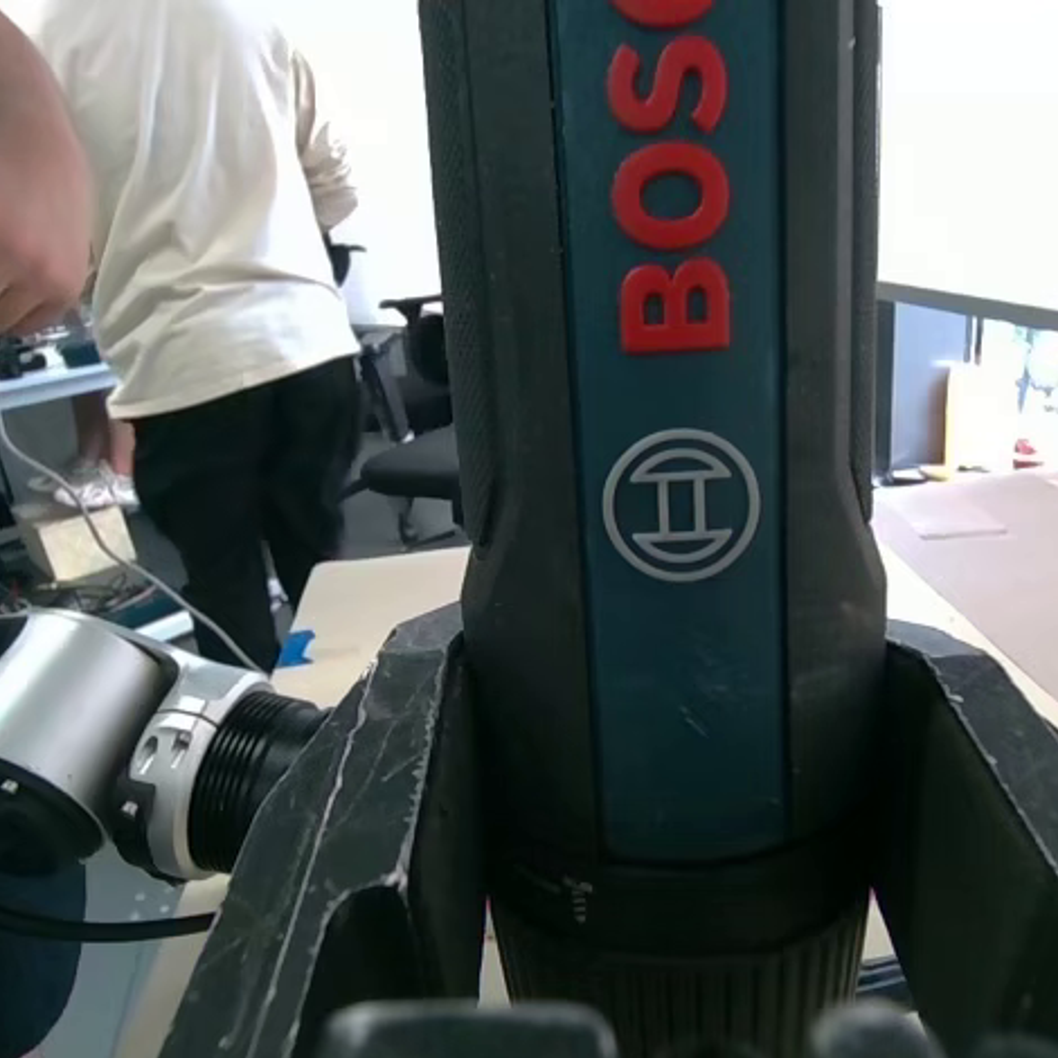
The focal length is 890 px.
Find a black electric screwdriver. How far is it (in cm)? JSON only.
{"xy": [656, 167], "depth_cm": 6.1}
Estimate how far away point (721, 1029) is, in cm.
7.8
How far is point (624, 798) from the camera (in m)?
0.07
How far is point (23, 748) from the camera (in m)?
0.25
